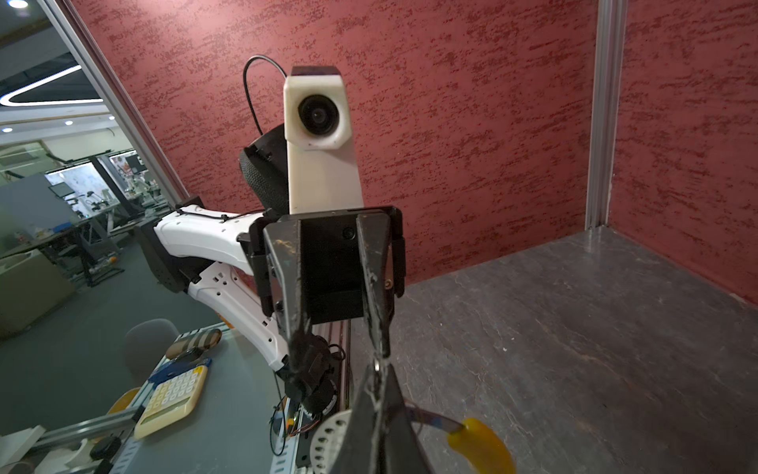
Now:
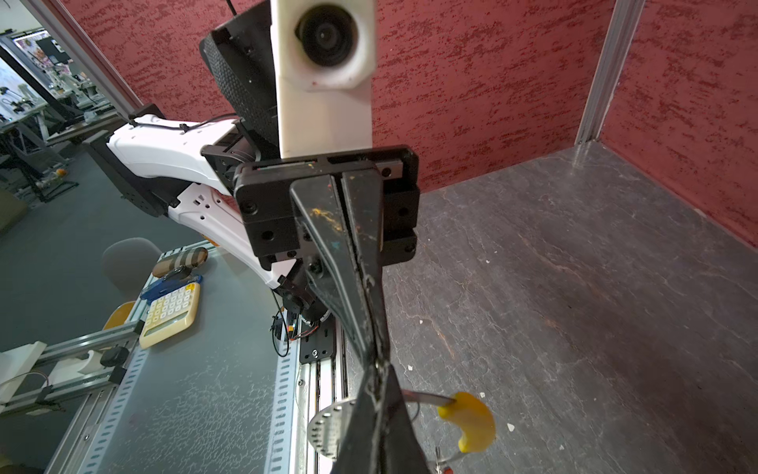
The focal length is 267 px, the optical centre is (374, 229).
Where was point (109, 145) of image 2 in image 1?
[156, 228]
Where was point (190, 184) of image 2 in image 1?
[213, 262]
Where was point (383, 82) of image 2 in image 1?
[392, 178]
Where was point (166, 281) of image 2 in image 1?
[176, 363]
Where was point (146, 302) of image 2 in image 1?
[152, 386]
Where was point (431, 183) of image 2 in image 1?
[443, 267]
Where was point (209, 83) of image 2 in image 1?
[247, 182]
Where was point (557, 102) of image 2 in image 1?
[557, 191]
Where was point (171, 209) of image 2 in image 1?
[191, 285]
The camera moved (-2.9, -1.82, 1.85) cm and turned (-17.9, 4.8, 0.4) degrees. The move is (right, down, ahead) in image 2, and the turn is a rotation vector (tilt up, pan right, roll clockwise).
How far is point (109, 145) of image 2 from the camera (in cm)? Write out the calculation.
Match in image 1: (156, 228)
Lens distortion: small
With the camera's turn undone = (156, 228) rotated by (17.9, -4.8, -0.4) degrees = (102, 140)
Parallax in x = 102 - 109 = -7 px, too small to triangulate
Depth: about 32.3 cm
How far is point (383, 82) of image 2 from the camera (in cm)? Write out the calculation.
Match in image 1: (392, 178)
Lens distortion: small, but non-square pixels can throw off triangulation
Depth: about 58.3 cm
